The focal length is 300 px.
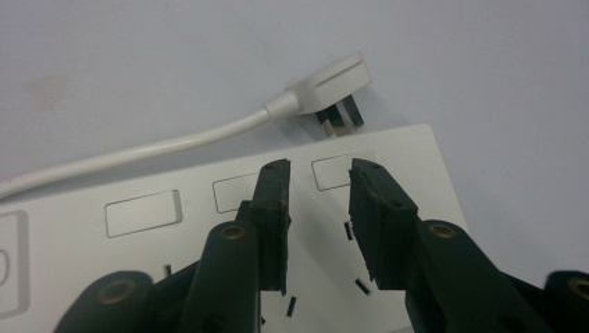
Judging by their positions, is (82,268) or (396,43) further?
(396,43)

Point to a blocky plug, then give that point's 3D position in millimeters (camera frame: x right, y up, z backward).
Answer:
(327, 86), at (15, 36, -136)

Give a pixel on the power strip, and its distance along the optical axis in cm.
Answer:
(174, 235), 12.3 cm

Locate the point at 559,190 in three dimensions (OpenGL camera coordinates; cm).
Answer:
(15.0, -1.4, -17.0)

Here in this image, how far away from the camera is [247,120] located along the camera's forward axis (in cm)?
14.2

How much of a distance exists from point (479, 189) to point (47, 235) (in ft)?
0.676

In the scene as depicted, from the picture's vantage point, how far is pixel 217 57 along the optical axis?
173 mm

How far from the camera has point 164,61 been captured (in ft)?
0.557

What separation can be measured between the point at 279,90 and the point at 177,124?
0.059m

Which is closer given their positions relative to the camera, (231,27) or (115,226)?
(115,226)

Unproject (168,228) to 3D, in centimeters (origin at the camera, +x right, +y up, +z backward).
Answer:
(-5.1, -2.5, -12.3)

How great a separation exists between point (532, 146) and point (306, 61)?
14.2cm

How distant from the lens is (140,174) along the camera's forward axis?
0.499ft

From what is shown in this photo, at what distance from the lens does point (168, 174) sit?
0.129m

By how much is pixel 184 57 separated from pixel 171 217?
0.097 metres

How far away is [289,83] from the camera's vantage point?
0.173 meters

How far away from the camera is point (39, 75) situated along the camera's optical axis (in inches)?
6.34

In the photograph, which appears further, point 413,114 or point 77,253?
point 413,114

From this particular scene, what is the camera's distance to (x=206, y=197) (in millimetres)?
128
